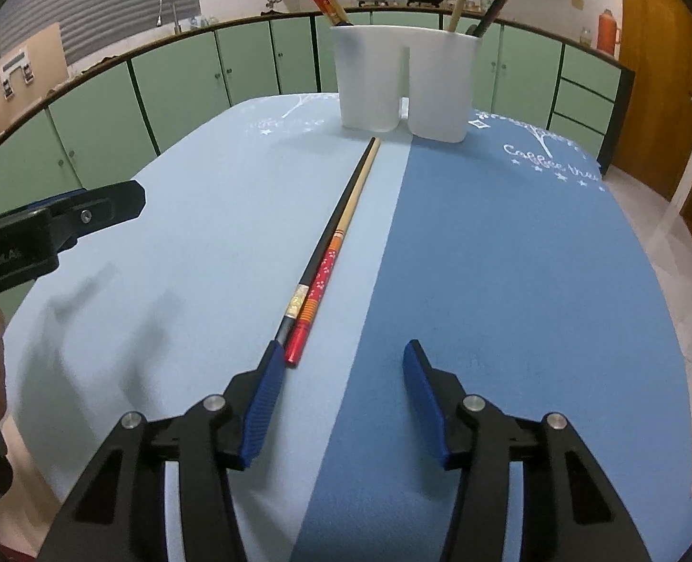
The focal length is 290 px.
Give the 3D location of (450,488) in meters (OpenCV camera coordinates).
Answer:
(0.041, 0.081, 0.088)

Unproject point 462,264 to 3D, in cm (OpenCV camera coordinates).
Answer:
(6.8, -0.9, 16.1)

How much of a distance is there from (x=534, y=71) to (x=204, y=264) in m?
1.850

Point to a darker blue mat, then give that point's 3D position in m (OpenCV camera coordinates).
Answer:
(510,250), at (0.106, -0.019, 0.167)

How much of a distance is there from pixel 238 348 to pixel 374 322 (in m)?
0.068

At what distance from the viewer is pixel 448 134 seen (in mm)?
267

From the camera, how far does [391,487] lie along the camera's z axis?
0.297 feet

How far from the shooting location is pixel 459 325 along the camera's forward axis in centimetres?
13.6

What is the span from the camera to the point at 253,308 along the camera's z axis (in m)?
0.148

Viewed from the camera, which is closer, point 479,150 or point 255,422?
point 255,422

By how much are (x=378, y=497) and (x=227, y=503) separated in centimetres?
6.8

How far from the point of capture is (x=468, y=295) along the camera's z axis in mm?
147

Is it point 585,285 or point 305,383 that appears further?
point 585,285

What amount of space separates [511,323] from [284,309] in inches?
4.67

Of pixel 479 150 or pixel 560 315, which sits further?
pixel 479 150

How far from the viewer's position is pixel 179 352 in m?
0.131

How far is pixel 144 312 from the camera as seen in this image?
5.86 inches

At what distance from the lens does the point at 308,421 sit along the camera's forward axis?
11.0 cm
